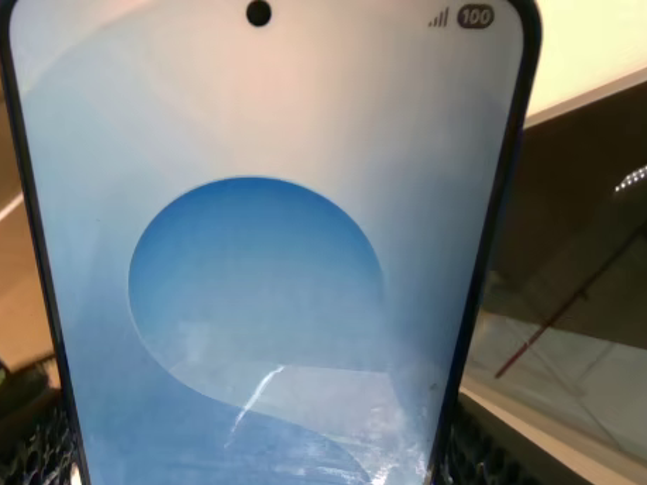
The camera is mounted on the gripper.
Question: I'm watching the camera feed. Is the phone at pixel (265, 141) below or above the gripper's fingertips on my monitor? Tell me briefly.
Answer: The phone at pixel (265, 141) appears above the gripper's fingertips in the photo.

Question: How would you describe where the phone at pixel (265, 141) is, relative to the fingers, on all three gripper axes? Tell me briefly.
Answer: Move 0.1 inches to the right, 2.2 inches up and 0.1 inches forward.

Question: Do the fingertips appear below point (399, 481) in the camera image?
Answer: No.

